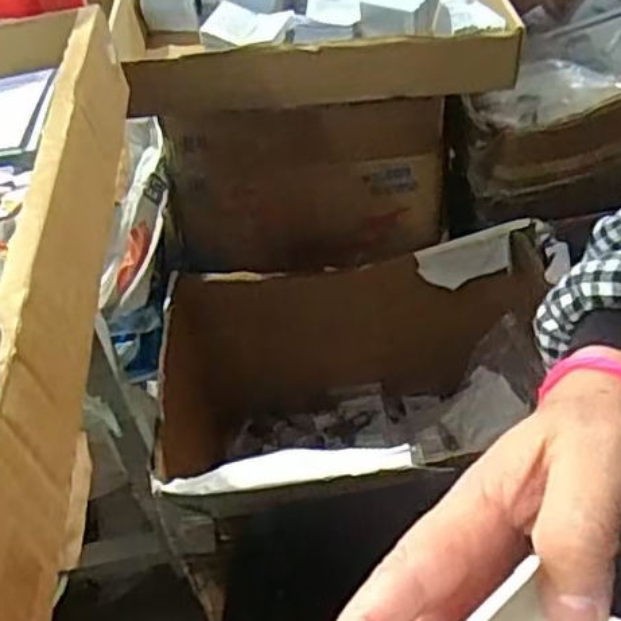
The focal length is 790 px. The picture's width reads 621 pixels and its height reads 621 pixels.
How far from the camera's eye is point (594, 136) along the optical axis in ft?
2.65

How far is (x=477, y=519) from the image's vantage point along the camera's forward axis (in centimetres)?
23.1

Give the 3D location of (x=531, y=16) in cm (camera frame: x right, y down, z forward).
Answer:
(28.4, -37.7, 99.1)

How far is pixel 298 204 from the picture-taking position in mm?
887

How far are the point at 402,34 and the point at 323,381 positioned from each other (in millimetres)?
512

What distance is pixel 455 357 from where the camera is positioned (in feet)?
3.51

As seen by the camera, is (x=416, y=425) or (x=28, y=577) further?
(x=416, y=425)

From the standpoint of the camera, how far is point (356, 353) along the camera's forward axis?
3.366 ft

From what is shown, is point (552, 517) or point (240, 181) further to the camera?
point (240, 181)

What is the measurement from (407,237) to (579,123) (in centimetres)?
23.3

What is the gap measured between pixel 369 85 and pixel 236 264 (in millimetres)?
321

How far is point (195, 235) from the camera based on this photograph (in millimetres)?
911

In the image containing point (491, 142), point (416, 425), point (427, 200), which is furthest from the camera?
point (416, 425)

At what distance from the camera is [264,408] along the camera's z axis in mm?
1062

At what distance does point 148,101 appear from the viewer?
672 mm

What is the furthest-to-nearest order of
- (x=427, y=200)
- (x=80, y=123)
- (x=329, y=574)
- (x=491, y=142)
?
1. (x=427, y=200)
2. (x=491, y=142)
3. (x=329, y=574)
4. (x=80, y=123)

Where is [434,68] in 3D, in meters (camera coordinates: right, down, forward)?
(0.110, -0.215, 0.686)

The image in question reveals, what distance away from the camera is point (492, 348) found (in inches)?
36.98

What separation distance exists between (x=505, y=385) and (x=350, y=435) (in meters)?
0.22

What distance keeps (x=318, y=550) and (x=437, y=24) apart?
464 mm

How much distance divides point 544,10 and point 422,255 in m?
0.39

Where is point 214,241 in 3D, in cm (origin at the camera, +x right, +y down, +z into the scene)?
(-11.1, -8.0, 91.5)

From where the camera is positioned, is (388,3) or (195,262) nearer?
(388,3)
